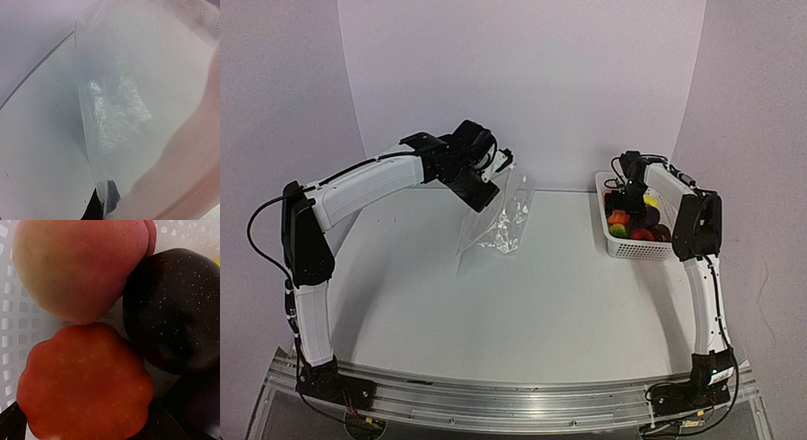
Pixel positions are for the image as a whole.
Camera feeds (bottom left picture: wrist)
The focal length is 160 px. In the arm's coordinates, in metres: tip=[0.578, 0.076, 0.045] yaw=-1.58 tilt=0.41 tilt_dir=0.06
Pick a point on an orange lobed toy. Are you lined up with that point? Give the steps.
Orange lobed toy: pixel (87, 385)
Where the gripper would land: (87, 410)
Gap right in the image ≈ 0.000 m
Gap up in the image ≈ 0.022 m
Image right, in the arm's axes = (cos(yaw), sin(yaw)) = (cos(-1.58), sin(-1.58)) = (-0.009, -1.000)
Image up, in the arm's axes = (-sin(yaw), cos(yaw)) = (1.000, -0.009)
Move = gap right · image right + gap up · image up = 0.000 · (-0.009, -1.000) + 0.022 · (1.000, -0.009) = (0.022, 0.000) m
New position = tip + move = (0.578, 0.076) + (0.022, 0.000) = (0.600, 0.076) m
Length of the move = √(0.022² + 0.000²) = 0.022 m
Lined up (within 0.02 m)? 0.022 ≥ 0.02, so no
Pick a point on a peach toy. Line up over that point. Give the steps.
Peach toy: pixel (82, 261)
Where the gripper would land: (87, 410)
Gap right in the image ≈ 0.000 m
Gap up in the image ≈ 0.082 m
Image right, in the arm's axes = (cos(yaw), sin(yaw)) = (cos(-1.58), sin(-1.58)) = (-0.009, -1.000)
Image up, in the arm's axes = (-sin(yaw), cos(yaw)) = (1.000, -0.009)
Move = gap right · image right + gap up · image up = 0.000 · (-0.009, -1.000) + 0.082 · (1.000, -0.009) = (0.082, -0.001) m
New position = tip + move = (0.578, 0.076) + (0.082, -0.001) = (0.660, 0.075) m
Length of the move = √(0.082² + (-0.001)²) = 0.082 m
Lined up before the move (within 0.02 m)? 0.082 ≥ 0.02, so no
